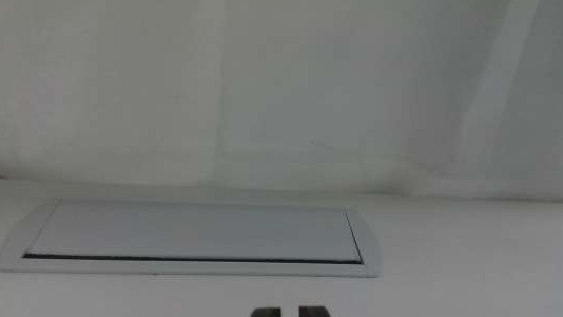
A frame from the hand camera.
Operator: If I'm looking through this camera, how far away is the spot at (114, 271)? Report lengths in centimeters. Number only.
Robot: 40.0
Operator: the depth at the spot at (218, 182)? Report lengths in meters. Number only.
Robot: 0.557
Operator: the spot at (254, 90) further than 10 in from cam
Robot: Yes
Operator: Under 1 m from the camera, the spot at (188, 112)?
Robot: Yes
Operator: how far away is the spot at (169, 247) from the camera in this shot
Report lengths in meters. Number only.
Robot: 0.435
